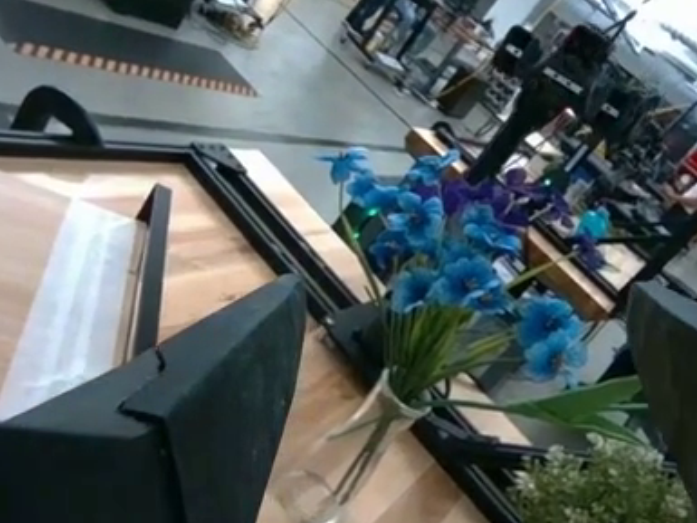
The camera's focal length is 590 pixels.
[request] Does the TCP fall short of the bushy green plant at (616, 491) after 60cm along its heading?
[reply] No.
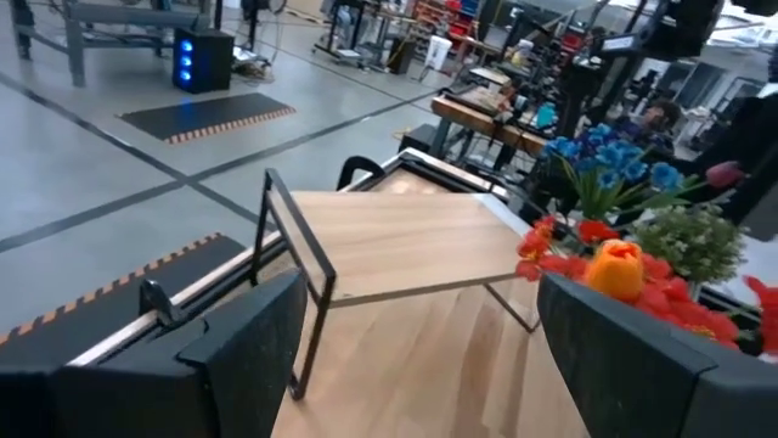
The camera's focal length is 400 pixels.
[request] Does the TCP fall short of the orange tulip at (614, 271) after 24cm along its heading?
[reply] No.
